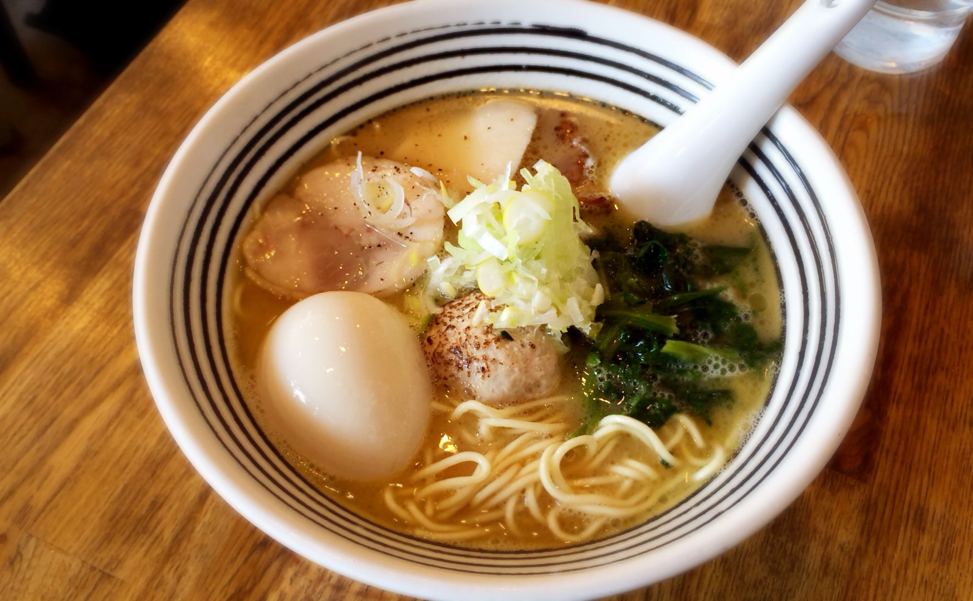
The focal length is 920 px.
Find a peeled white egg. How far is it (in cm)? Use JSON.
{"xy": [346, 385], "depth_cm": 24.1}
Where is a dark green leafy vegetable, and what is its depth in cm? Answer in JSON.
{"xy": [665, 327], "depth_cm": 26.1}
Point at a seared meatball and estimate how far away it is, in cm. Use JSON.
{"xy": [488, 356], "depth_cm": 25.5}
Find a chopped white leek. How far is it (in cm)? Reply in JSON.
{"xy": [522, 254], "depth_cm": 25.8}
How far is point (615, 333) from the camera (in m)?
0.26
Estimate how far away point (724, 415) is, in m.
0.25
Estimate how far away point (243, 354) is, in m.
0.26
